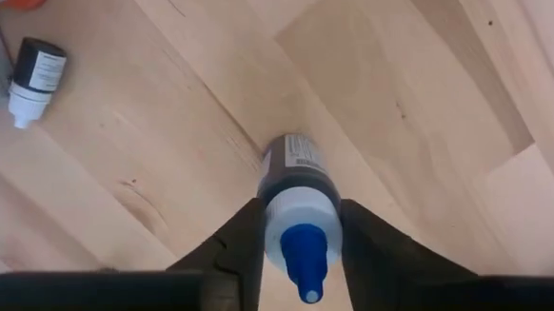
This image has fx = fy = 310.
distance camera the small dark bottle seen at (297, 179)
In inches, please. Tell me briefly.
The small dark bottle seen at (297, 179) is at a depth of 4.1 inches.
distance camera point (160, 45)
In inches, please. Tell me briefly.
Point (160, 45) is at a depth of 6.7 inches.
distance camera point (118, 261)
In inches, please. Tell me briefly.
Point (118, 261) is at a depth of 8.2 inches.
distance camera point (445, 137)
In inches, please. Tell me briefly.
Point (445, 137) is at a depth of 7.5 inches.
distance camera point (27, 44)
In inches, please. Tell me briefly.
Point (27, 44) is at a depth of 6.0 inches.
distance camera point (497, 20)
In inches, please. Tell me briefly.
Point (497, 20) is at a depth of 6.7 inches.
